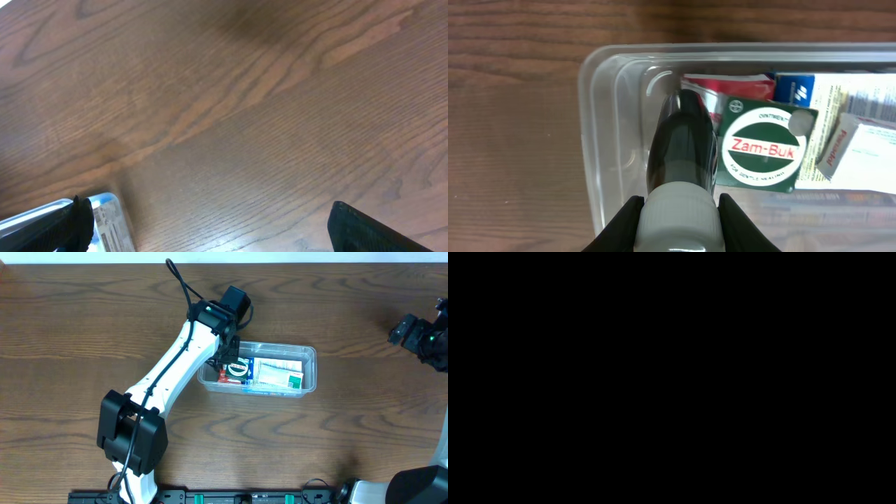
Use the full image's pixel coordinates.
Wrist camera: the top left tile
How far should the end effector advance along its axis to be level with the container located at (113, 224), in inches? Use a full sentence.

In the pointing direction, the distance still to close between the jaws and the container located at (113, 224) is 6.7 inches.

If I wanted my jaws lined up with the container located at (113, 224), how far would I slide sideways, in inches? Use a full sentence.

Measured sideways from the fingers, the position of the container located at (113, 224) is 5.2 inches to the left.

